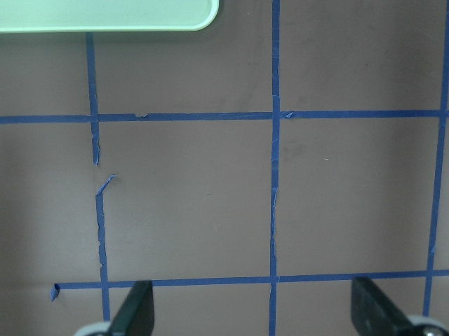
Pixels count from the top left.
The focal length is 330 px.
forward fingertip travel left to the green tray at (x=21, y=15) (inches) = 10.6
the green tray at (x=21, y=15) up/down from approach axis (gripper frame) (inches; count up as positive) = +8.8
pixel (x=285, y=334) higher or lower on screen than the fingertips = lower
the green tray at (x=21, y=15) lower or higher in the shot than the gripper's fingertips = higher
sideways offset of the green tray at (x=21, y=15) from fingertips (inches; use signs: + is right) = -10.7
